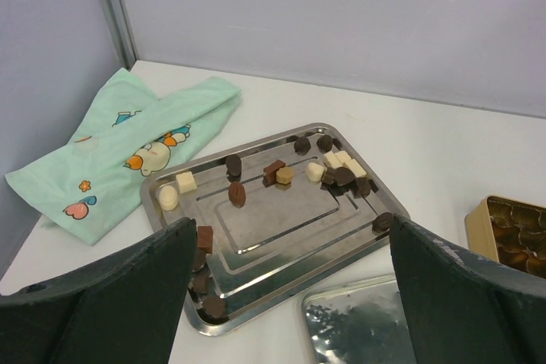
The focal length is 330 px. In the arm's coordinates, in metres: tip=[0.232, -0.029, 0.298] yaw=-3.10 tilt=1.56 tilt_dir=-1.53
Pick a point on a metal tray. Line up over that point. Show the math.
Metal tray: pixel (290, 237)
Where the gripper would land: (262, 356)
Gap right in the picture ≈ 0.031 m
Gap up in the picture ≈ 0.153 m
Picture right, in the arm's axes = (cos(yaw), sin(yaw)) = (cos(-3.10), sin(-3.10)) = (-0.999, -0.042)
Picture up, in the arm's axes = (-sin(yaw), cos(yaw)) = (0.042, -0.999)
Move = gap right · picture right + gap up · picture up = 0.031 · (-0.999, -0.042) + 0.153 · (0.042, -0.999) = (-0.025, -0.154) m
Goal = tip + move = (0.232, -0.029) + (-0.025, -0.154) = (0.207, -0.183) m
Length of the move = √((-0.025)² + (-0.154)²) = 0.156 m
Lined up before moving (within 0.02 m)? 0.156 ≥ 0.02, so no
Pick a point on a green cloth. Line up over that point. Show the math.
Green cloth: pixel (80, 183)
Where the gripper would land: (262, 356)
Gap right in the picture ≈ -0.261 m
Gap up in the picture ≈ 0.201 m
Picture right, in the arm's axes = (cos(yaw), sin(yaw)) = (cos(-3.10), sin(-3.10)) = (-0.999, -0.042)
Picture up, in the arm's axes = (-sin(yaw), cos(yaw)) = (0.042, -0.999)
Move = gap right · picture right + gap up · picture up = -0.261 · (-0.999, -0.042) + 0.201 · (0.042, -0.999) = (0.269, -0.190) m
Goal = tip + move = (0.232, -0.029) + (0.269, -0.190) = (0.501, -0.219) m
Length of the move = √(0.269² + (-0.190)²) = 0.329 m
Lined up before moving (within 0.02 m)? 0.329 ≥ 0.02, so no
